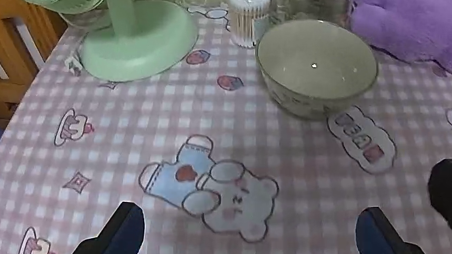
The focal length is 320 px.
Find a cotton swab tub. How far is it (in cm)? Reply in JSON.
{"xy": [247, 13], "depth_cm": 38.5}
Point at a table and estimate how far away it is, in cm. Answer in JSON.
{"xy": [297, 226], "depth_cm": 27.8}
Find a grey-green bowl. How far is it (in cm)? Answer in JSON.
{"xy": [317, 67], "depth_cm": 35.8}
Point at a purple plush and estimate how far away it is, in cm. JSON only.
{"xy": [421, 16], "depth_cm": 37.1}
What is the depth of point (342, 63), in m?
0.346
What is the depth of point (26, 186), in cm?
29.4
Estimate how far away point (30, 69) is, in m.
0.605
